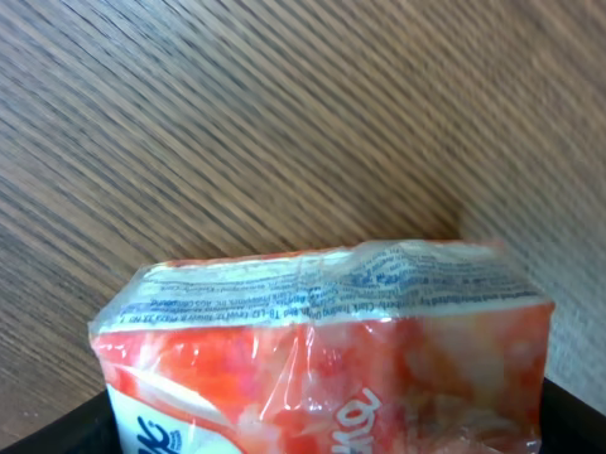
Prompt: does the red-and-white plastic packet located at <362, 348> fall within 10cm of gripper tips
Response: yep

